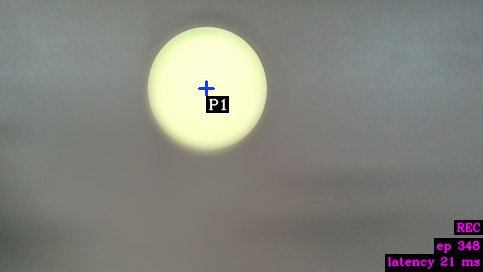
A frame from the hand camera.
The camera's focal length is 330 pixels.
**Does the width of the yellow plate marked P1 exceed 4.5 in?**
yes

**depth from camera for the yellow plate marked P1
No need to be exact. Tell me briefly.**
Roughly 20 in.

